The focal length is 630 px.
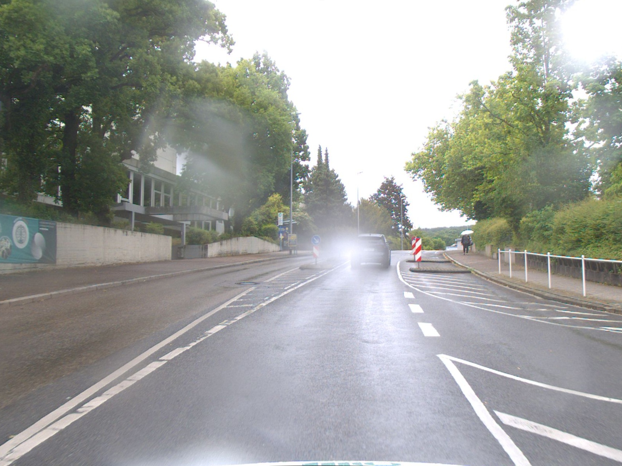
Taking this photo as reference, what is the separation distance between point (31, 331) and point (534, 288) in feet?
44.3

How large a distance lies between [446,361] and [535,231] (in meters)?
20.2

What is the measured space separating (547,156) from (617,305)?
16.3 meters

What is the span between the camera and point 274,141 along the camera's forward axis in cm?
4316

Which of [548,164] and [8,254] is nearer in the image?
[8,254]

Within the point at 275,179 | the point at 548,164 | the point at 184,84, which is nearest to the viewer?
the point at 184,84

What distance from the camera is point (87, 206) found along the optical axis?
84.2 feet

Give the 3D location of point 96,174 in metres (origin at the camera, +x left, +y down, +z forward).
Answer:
(8.76, -2.26, 25.76)

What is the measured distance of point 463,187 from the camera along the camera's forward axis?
5757cm

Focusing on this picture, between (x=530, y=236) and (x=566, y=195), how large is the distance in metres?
2.45

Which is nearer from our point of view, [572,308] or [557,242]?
[572,308]

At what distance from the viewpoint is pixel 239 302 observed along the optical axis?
14209mm

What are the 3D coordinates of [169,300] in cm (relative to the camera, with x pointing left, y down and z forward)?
(323, 147, 1438)

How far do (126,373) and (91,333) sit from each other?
278cm

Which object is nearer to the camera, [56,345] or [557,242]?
[56,345]

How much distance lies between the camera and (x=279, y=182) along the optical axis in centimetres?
5168

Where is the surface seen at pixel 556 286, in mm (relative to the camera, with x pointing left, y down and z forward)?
(-7174, 1476, 18222)

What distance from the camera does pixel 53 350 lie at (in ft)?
26.5

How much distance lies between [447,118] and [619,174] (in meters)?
35.8

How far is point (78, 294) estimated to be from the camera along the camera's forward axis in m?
14.8

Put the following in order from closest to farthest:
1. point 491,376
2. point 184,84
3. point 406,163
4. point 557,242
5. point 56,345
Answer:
point 491,376 < point 56,345 < point 184,84 < point 557,242 < point 406,163

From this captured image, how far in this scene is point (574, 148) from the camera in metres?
28.7

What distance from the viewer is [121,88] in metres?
21.1
